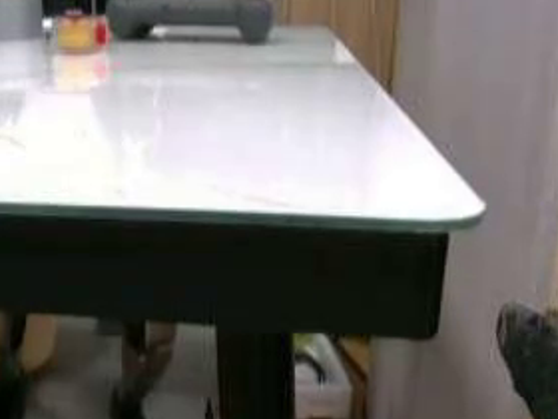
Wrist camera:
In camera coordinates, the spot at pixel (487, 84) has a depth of 37.5 inches.
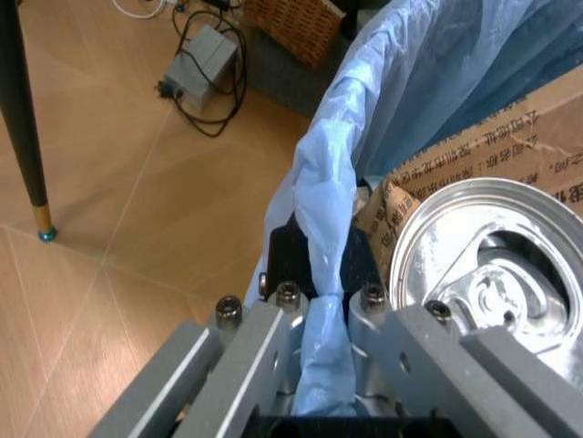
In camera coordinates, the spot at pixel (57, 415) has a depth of 22.0 inches.
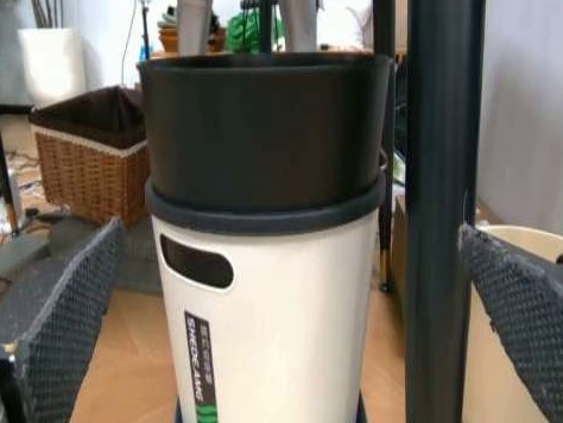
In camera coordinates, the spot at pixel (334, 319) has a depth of 12.2 inches.
